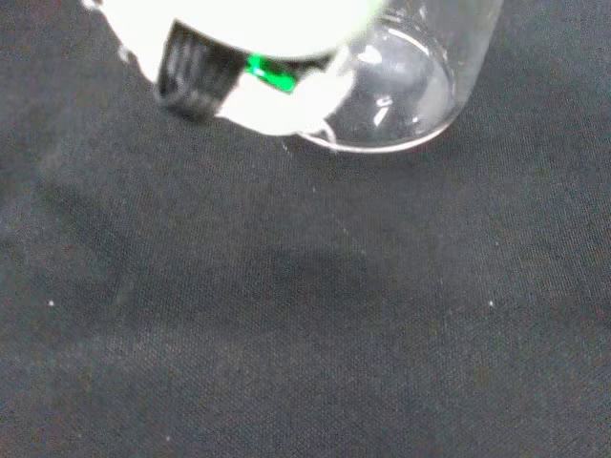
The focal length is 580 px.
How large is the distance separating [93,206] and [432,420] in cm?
9.7

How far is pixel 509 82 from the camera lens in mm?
176

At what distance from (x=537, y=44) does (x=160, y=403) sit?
6.02 inches

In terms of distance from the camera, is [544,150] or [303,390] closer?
[303,390]

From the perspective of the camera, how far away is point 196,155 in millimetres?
159

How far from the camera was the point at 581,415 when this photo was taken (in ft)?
0.42

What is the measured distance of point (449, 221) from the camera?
0.497 ft

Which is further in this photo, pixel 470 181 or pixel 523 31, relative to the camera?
pixel 523 31

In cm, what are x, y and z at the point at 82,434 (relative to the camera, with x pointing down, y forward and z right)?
(4.3, 12.2, -4.7)

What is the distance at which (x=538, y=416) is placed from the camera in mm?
127

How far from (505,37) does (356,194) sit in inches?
3.06

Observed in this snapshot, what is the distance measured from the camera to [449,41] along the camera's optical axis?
0.600ft

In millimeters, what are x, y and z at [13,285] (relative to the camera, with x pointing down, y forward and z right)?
(13, 138, -69)

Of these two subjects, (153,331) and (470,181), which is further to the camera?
(470,181)

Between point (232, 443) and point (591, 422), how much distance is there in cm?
7.7

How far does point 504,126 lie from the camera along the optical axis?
168 millimetres

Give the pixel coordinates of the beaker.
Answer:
[406, 81]

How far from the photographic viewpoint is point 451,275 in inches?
5.66
